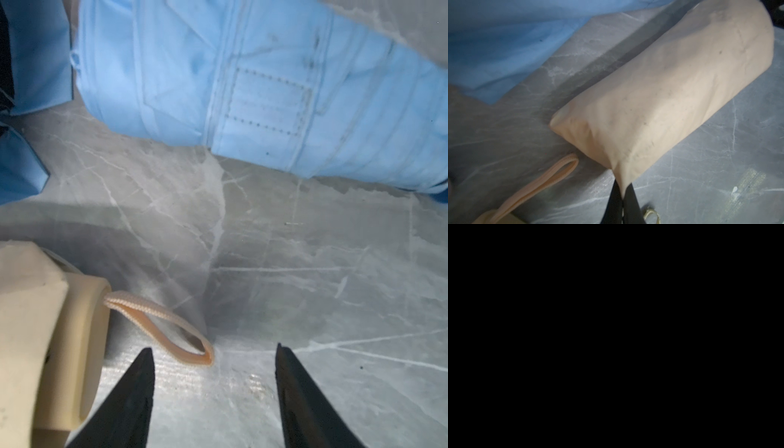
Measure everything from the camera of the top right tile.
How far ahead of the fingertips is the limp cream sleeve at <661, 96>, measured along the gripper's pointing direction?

around 12mm

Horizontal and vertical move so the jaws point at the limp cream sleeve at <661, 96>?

24mm to the right / 59mm up

